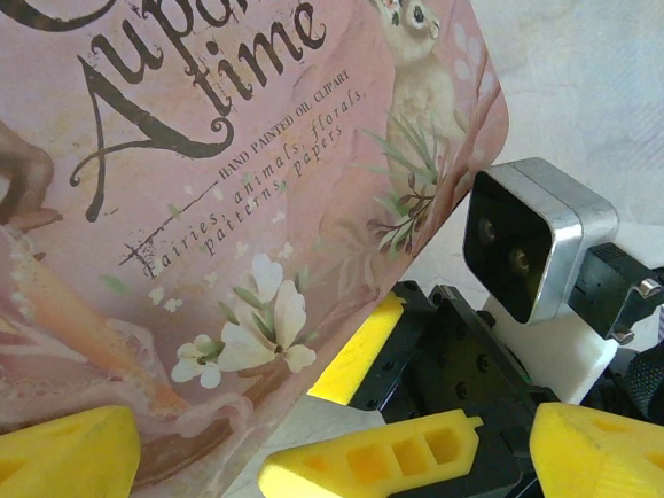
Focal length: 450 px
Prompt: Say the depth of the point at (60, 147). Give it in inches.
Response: The camera is 3.2 in from the point at (60, 147).

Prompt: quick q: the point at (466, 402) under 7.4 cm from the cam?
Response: no

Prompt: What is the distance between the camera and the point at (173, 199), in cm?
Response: Roughly 9.5 cm.

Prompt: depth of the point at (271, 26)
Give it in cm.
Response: It's 10.5 cm away.

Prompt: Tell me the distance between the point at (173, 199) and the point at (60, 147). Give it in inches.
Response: Roughly 0.9 in in a straight line.

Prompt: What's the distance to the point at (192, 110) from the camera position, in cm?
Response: Around 9.5 cm.

